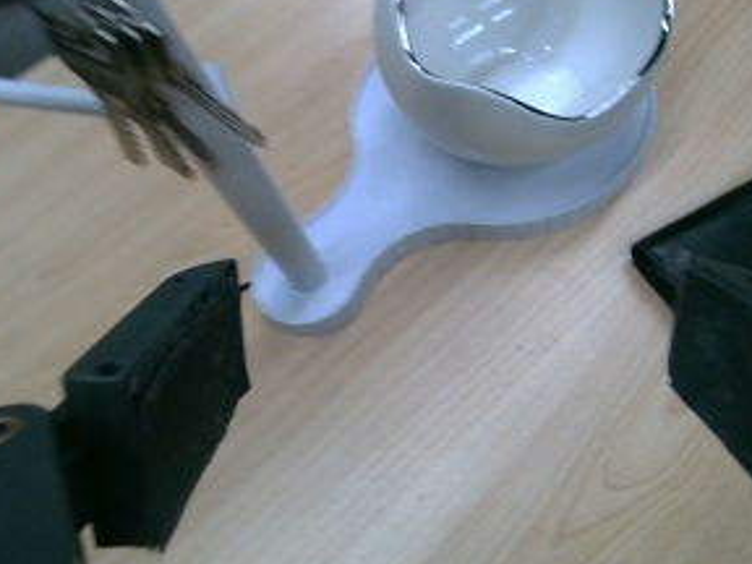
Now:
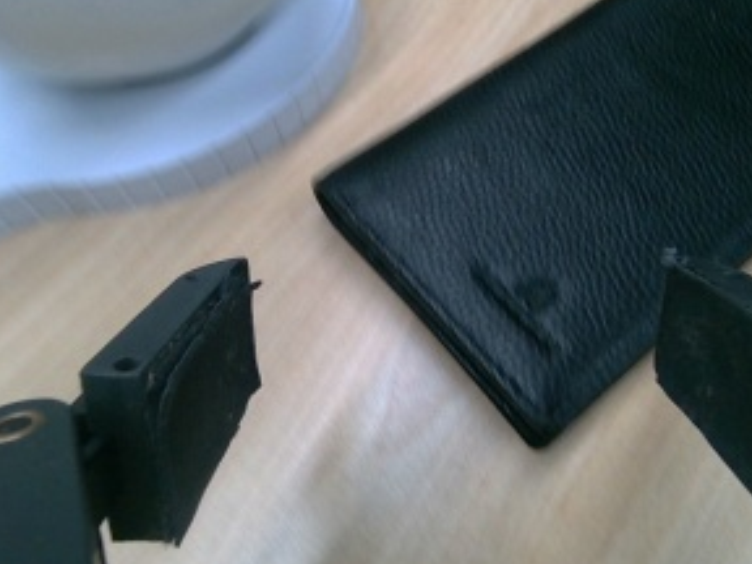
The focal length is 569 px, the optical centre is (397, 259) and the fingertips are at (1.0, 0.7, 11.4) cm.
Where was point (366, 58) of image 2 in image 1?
[655, 152]
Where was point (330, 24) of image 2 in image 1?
[636, 135]
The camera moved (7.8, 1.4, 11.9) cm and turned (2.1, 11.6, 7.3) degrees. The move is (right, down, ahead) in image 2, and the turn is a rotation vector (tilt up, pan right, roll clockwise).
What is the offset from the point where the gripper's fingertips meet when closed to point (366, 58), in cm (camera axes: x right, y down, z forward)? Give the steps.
Same point in image 1: (655, 152)
Lens distortion: small
With the camera's turn undone = (655, 152) rotated by (-2.1, -11.6, -7.3) degrees = (512, 157)
Parallax in x = 512 - 366 = 146 px
Pixels from centre = 512 - 397 = 115 px
Depth = (focal length × move right - pixels from centre × move ahead) / parallax = (569 × 7.8 - 115 × 11.9) / 146 = (4438.2 - 1368.5) / 146 = 3069.7 / 146 = 21.0 cm
Right of the camera = (x - centre x) × depth / focal length = (366 - 397) × 21.0 / 569 = -1.1 cm
Down from the camera = (y - centre y) × depth / focal length = (58 - 259) × 21.0 / 569 = -7.4 cm
From the fingertips = (right, down, depth) - fingertips = (-1.1, -7.4, 21.0) - (1.0, 0.7, 11.4) = (-2.1, -8.1, 9.6) cm
Between the fingers? no
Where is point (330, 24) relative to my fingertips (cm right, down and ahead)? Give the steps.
Same point in image 1: (636, 135)
Lens distortion: small
With the camera's turn undone = (636, 135) rotated by (-2.1, -11.6, -7.3) degrees = (494, 143)
Parallax in x = 494 - 330 = 164 px
Pixels from centre = 494 - 397 = 97 px
Depth = (focal length × move right - pixels from centre × move ahead) / parallax = (569 × 7.8 - 97 × 11.9) / 164 = (4438.2 - 1154.3) / 164 = 3283.9 / 164 = 20.0 cm
Right of the camera = (x - centre x) × depth / focal length = (330 - 397) × 20.0 / 569 = -2.4 cm
Down from the camera = (y - centre y) × depth / focal length = (24 - 259) × 20.0 / 569 = -8.3 cm
From the fingertips = (right, down, depth) - fingertips = (-2.4, -8.3, 20.0) - (1.0, 0.7, 11.4) = (-3.4, -9.0, 8.6) cm
Between the fingers? no
